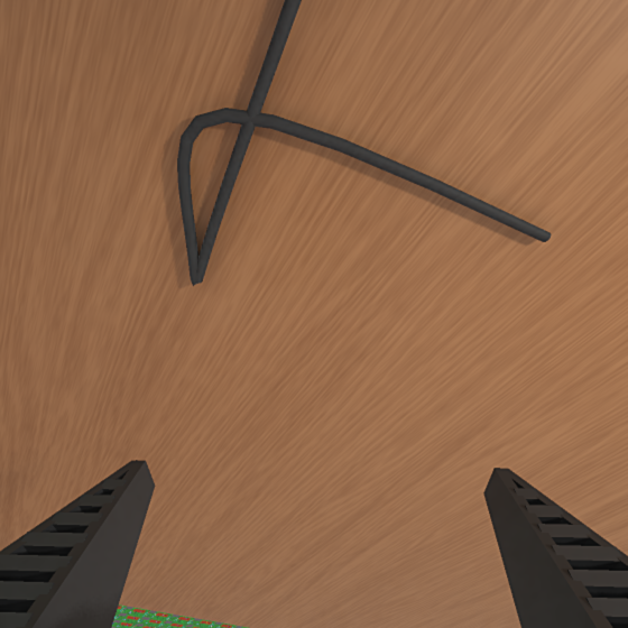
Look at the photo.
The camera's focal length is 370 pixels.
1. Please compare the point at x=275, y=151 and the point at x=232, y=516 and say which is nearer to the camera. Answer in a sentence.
From the camera's viewpoint, the closer of the point at x=275, y=151 and the point at x=232, y=516 is the point at x=275, y=151.
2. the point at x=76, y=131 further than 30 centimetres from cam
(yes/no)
no
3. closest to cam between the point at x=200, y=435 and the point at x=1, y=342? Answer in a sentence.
Comparing the point at x=200, y=435 and the point at x=1, y=342, the smaller distance from the camera belongs to the point at x=1, y=342.
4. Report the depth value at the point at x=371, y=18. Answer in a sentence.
The range from the camera to the point at x=371, y=18 is 14.0 centimetres.
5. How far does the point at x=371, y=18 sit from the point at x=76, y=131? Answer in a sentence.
The 3D distance between the point at x=76, y=131 and the point at x=371, y=18 comes to 13.3 centimetres.
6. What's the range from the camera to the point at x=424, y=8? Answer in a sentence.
The depth at the point at x=424, y=8 is 13.9 centimetres.
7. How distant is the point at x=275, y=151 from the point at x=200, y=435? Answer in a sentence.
The direct distance between the point at x=200, y=435 and the point at x=275, y=151 works out to 21.9 centimetres.
